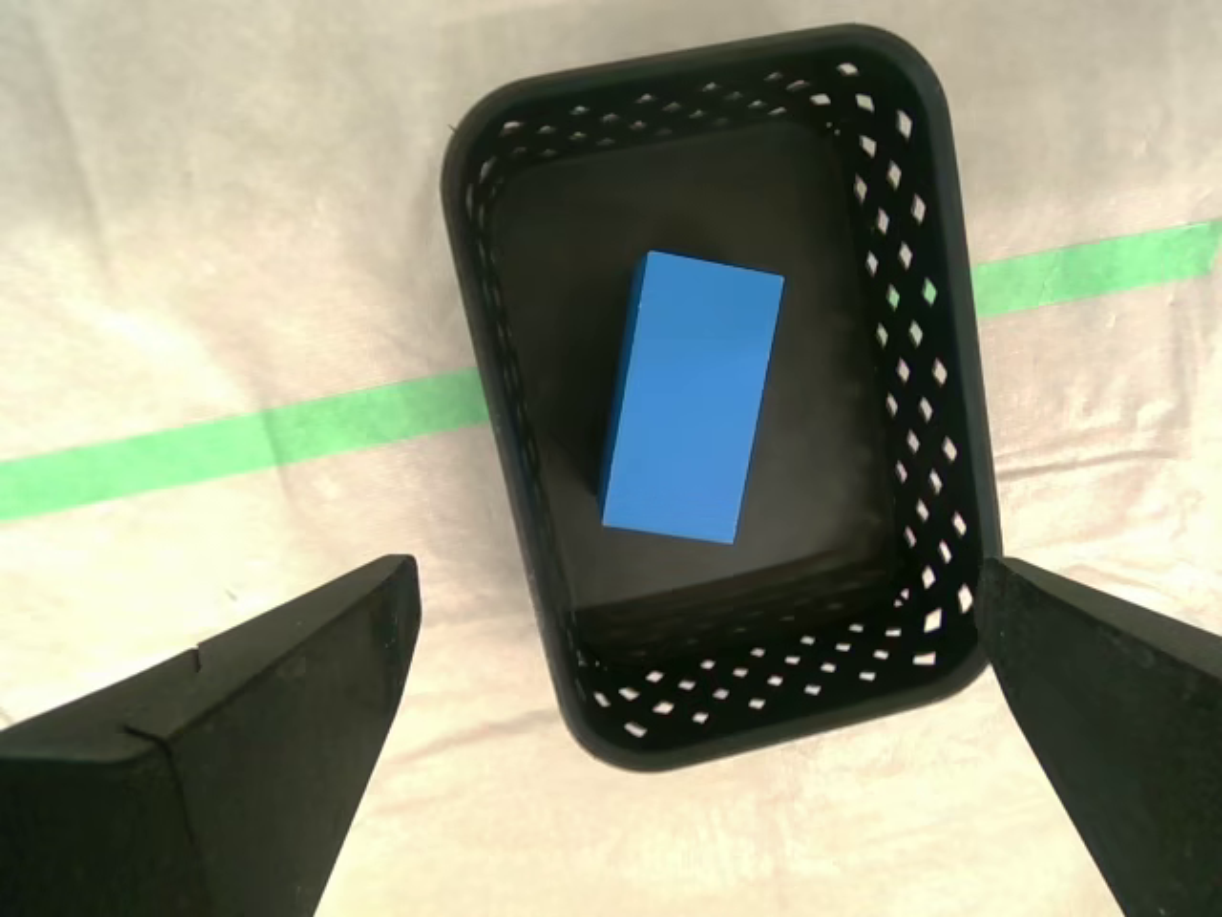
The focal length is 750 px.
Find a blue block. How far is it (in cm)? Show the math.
Location: (701, 316)
Edges: (665, 533), (711, 264)
Size in pixels = sqrt((711 - 665)^2 + (533 - 264)^2) = 273 px
Real size: about 7.9 cm
Distance from the camera = focal length * real size / size in pixels = 750 * 7.9 / 273 = 21.7 cm
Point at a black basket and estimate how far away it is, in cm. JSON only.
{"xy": [787, 153], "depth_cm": 25.0}
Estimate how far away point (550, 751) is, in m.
0.28
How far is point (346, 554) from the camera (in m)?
0.26
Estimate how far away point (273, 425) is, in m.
0.25
